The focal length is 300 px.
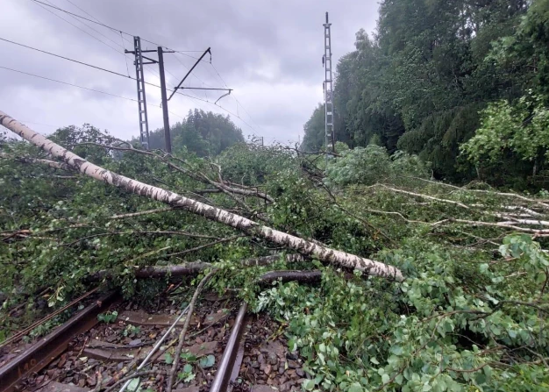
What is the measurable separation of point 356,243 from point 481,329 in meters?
1.74

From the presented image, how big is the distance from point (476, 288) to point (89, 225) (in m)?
4.08

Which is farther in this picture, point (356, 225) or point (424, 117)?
point (424, 117)

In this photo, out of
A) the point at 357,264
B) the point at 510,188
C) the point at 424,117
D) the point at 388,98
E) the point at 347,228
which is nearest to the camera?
the point at 357,264

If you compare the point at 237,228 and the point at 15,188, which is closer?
the point at 237,228

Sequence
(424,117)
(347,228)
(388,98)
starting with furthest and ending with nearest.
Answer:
1. (388,98)
2. (424,117)
3. (347,228)

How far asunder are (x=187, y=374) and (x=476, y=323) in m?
2.17

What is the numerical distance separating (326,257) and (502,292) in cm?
149

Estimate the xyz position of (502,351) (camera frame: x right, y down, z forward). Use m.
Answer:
(1.49, 1.02, 1.92)

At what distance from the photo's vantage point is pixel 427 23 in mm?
15391

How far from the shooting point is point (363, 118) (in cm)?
3027

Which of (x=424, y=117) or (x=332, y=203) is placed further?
(x=424, y=117)

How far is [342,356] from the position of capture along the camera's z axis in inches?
90.4

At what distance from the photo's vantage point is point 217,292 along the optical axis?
12.4 ft

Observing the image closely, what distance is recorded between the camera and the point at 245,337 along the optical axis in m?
2.80

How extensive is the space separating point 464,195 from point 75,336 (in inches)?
240

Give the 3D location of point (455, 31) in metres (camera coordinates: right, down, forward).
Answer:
(8.60, -7.82, 14.06)

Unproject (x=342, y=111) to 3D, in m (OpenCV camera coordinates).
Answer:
(9.34, -11.55, 40.67)

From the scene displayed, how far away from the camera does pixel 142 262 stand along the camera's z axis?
11.6 feet

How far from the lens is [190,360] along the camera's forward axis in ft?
8.05

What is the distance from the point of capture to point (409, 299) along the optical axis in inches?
90.1

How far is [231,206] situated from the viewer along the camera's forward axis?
4.91m

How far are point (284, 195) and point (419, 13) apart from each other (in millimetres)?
17253
